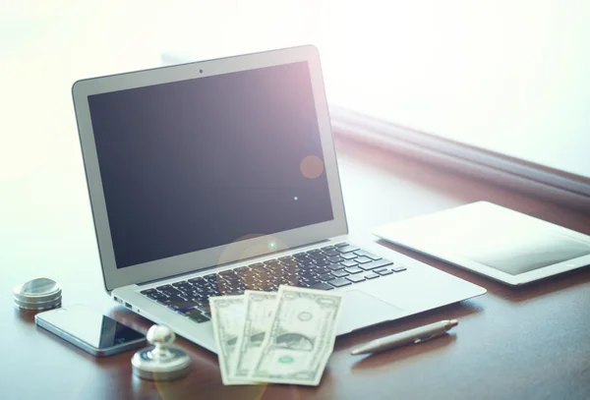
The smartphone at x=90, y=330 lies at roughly 4.6 ft from the camera.
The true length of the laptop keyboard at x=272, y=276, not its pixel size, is 0.9 ft.
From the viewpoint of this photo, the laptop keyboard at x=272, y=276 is 4.9 ft away.
